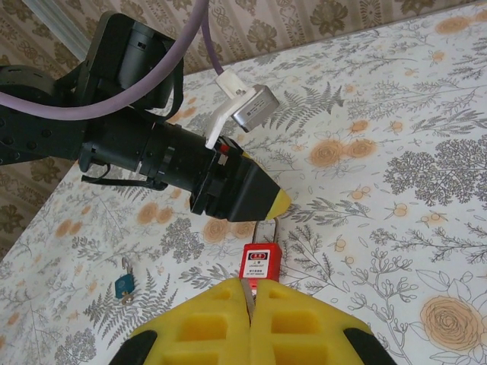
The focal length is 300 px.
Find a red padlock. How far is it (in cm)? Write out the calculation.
Position in the image: (259, 265)
Edges: (242, 251), (281, 256)
Span in pixels = sqrt((281 - 242)**2 + (256 - 251)**2) = 39 px
True span ~ 4.3 cm
Depth = focal length * true span / span in pixels = 300 * 4.3 / 39 = 33.1 cm
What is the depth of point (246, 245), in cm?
33.6
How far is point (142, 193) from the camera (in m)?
0.516
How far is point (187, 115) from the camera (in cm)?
60.5
